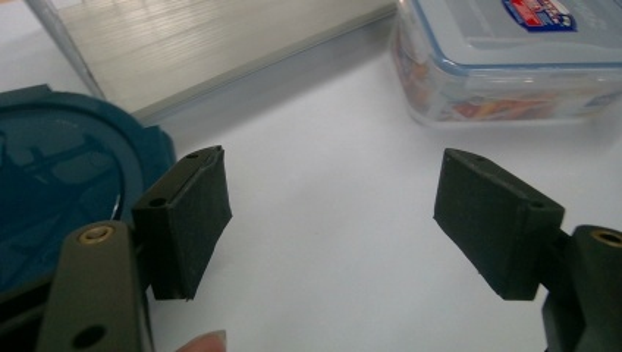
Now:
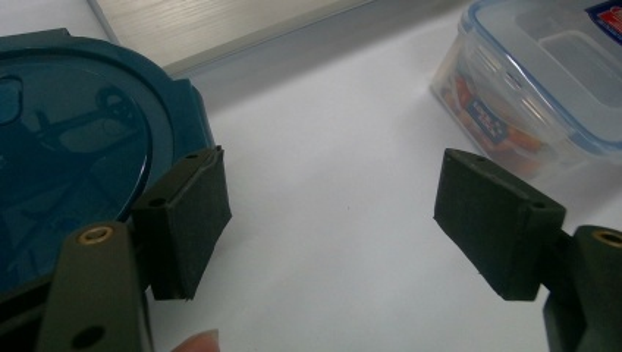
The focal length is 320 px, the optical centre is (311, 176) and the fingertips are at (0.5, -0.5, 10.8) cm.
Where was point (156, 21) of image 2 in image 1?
[135, 66]
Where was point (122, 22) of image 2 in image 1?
[103, 69]
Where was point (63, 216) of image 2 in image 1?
[54, 248]
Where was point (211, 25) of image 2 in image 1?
[186, 68]
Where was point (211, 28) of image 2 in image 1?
[186, 70]
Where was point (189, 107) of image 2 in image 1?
[158, 151]
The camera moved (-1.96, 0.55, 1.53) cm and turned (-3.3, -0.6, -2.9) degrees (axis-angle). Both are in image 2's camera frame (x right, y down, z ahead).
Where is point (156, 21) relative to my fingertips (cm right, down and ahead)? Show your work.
In image 1: (135, 66)
Lens distortion: small
Corrected for the turn = (135, 66) rotated by (3.3, 0.6, 2.9) degrees = (142, 37)
Disparity in y = 37 - 21 = 16 px
Pixels from centre = 37 - 176 = -139 px
Depth = (focal length × move down - pixels from centre × move ahead) / disparity = (320 × 0.55 - (-139) × 1.53) / 16 = (176 - (-212.67)) / 16 = 388.67 / 16 = 24.3 cm
Right of the camera ≈ -11.9 cm
Down from the camera ≈ -11.9 cm
From the fingertips = (right, down, depth) - fingertips = (-11.9, -11.9, 24.3) - (0.5, -0.5, 10.8) = (-12.4, -11.4, 13.5) cm
Between the fingers? no
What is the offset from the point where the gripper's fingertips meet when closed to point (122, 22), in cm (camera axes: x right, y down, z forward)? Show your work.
In image 1: (103, 69)
Lens distortion: small
Corrected for the turn = (103, 69) rotated by (3.3, 0.6, 2.9) degrees = (109, 38)
Disparity in y = 38 - 22 = 16 px
Pixels from centre = 38 - 176 = -138 px
Depth = (focal length × move down - pixels from centre × move ahead) / disparity = (320 × 0.55 - (-138) × 1.53) / 16 = (176 - (-211.14)) / 16 = 387.14 / 16 = 24.2 cm
Right of the camera ≈ -14.5 cm
Down from the camera ≈ -11.8 cm
From the fingertips = (right, down, depth) - fingertips = (-14.5, -11.8, 24.2) - (0.5, -0.5, 10.8) = (-15.0, -11.3, 13.4) cm
Between the fingers? no
